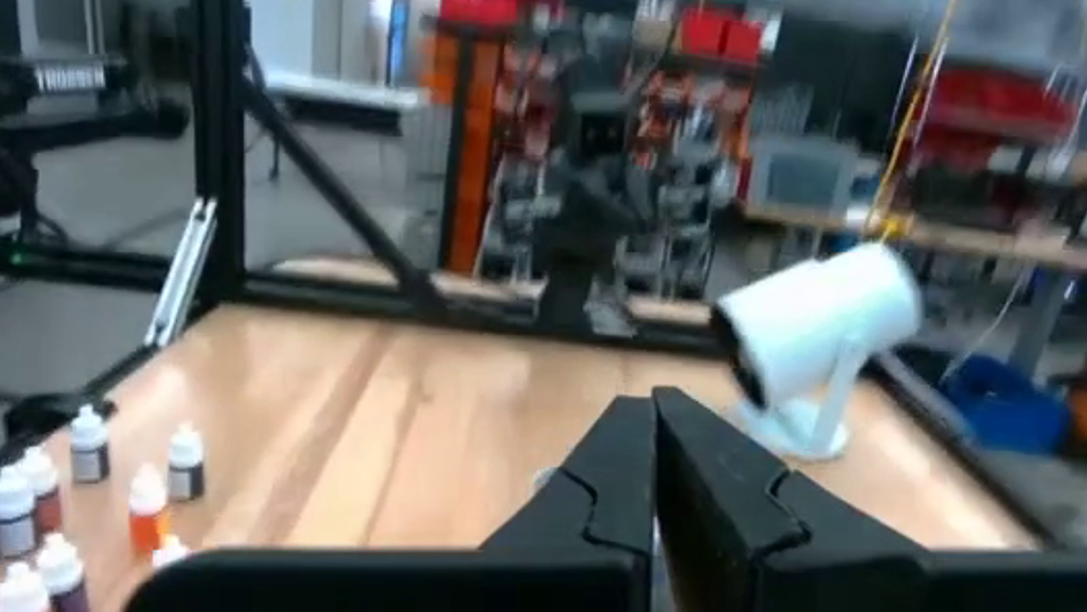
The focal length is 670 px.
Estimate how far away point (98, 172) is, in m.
3.041
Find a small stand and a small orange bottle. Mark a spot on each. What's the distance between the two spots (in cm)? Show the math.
Small stand: at (800, 431), depth ≈ 59.1 cm
Small orange bottle: at (149, 503), depth ≈ 36.3 cm
Offset across the image ≈ 42.8 cm
Depth offset = 59.1 − 36.3 = 22.8 cm
Total distance = √(offset across the image² + depth offset²) = √(42.8² + 22.8²) = 48.5 cm
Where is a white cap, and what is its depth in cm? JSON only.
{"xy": [19, 594], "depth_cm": 28.9}
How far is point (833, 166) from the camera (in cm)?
225.3
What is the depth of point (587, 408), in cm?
60.7
